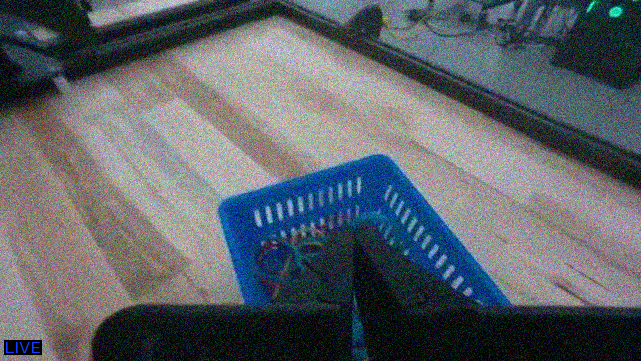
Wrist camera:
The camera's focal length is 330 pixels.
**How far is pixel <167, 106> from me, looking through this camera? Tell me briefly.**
33.6 cm, roughly.

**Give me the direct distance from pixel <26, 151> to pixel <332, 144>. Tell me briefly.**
roughly 27.1 cm

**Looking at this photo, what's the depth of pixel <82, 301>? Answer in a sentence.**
I'd estimate 20.0 cm.

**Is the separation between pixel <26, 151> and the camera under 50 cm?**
Yes

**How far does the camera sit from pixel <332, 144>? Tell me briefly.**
Approximately 30.9 cm.

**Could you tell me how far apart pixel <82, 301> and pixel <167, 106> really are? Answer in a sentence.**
I'd say 20.5 cm.

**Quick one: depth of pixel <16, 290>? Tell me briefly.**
20.2 cm.

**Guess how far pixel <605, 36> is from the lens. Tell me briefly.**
203.4 cm from the camera.

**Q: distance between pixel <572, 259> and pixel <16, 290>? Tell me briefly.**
Around 37.6 cm.

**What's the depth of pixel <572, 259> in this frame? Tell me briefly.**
Somewhere near 23.6 cm.

